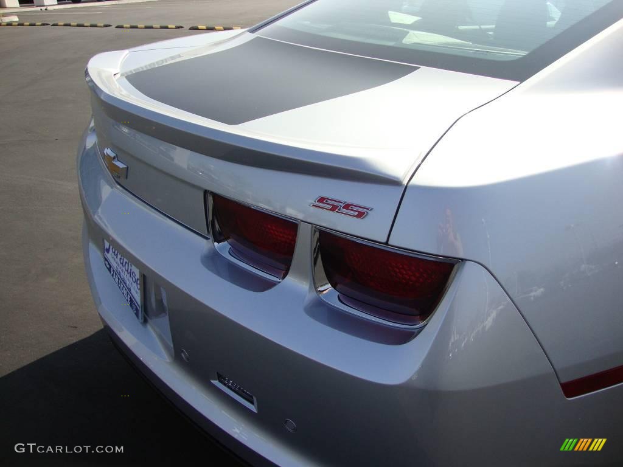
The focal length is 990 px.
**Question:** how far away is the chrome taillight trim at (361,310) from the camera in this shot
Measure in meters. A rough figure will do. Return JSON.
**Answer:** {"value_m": 2.1}

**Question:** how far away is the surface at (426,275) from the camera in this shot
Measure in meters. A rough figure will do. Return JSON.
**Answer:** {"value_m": 2.0}

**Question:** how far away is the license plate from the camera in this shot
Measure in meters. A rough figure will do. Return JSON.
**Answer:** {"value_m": 2.6}

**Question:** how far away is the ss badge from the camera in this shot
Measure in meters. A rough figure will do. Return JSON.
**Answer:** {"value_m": 2.0}

